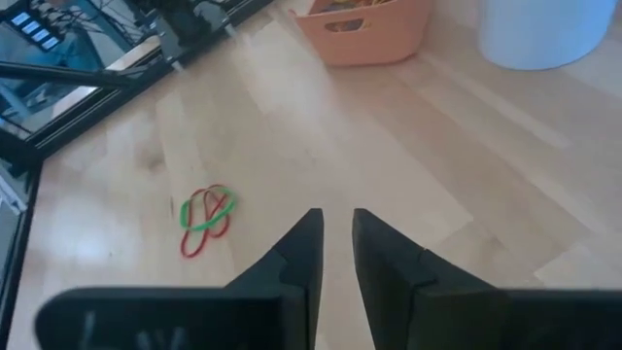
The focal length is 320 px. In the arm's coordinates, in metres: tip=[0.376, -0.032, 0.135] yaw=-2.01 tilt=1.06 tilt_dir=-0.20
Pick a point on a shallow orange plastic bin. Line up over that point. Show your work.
Shallow orange plastic bin: pixel (385, 40)
Where the gripper would land: (407, 318)
Offset right in the image ~ 0.032 m (measured in the arm's xy plane; from this camera angle, the point appears left of the landing spot)
Offset up in the image ~ 0.248 m
Image right, in the arm's axes = (cos(yaw), sin(yaw)) = (cos(-2.01), sin(-2.01)) = (-0.425, -0.905)
Image up, in the arm's axes = (-sin(yaw), cos(yaw)) = (0.905, -0.425)
Move = offset right * image right + offset up * image up = 0.032 * (-0.425, -0.905) + 0.248 * (0.905, -0.425) = (0.211, -0.134) m
Goal = tip + move = (0.376, -0.032) + (0.211, -0.134) = (0.587, -0.166) m
Distance to move = sqrt(0.211**2 + (-0.134)**2) = 0.250 m
Lined up before moving (within 0.02 m)? 0.250 >= 0.02, so no
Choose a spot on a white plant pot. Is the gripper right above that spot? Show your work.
White plant pot: pixel (538, 33)
Where the gripper would land: (407, 318)
Offset right in the image ~ 0.142 m
Offset up in the image ~ 0.180 m
Image right, in the arm's axes = (cos(yaw), sin(yaw)) = (cos(-2.01), sin(-2.01)) = (-0.425, -0.905)
Image up, in the arm's axes = (-sin(yaw), cos(yaw)) = (0.905, -0.425)
Move = offset right * image right + offset up * image up = 0.142 * (-0.425, -0.905) + 0.180 * (0.905, -0.425) = (0.103, -0.205) m
Goal = tip + move = (0.376, -0.032) + (0.103, -0.205) = (0.479, -0.237) m
Distance to move = sqrt(0.103**2 + (-0.205)**2) = 0.229 m
Lined up (within 0.02 m)? 0.229 >= 0.02, so no
